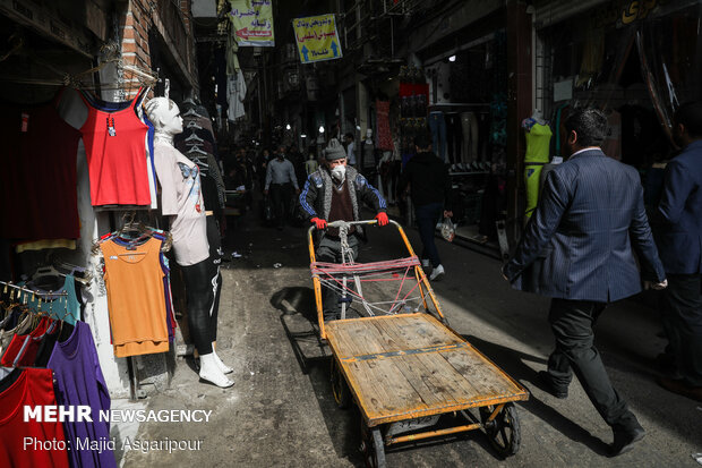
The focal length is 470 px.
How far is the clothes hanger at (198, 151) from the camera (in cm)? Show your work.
Opposite edges: (189, 149), (207, 154)
True size: about 22.9 cm
Apparent size = sqrt((207 - 189)^2 + (154 - 149)^2) = 19 px
Depth = focal length * true size / apparent size = 470 * 22.9 / 19 = 566.5 cm
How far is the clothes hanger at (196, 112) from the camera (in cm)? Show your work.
Opposite edges: (181, 111), (207, 111)
True size: about 33.3 cm
Apparent size = 207 - 181 = 26 px
Depth = focal length * true size / apparent size = 470 * 33.3 / 26 = 602.0 cm
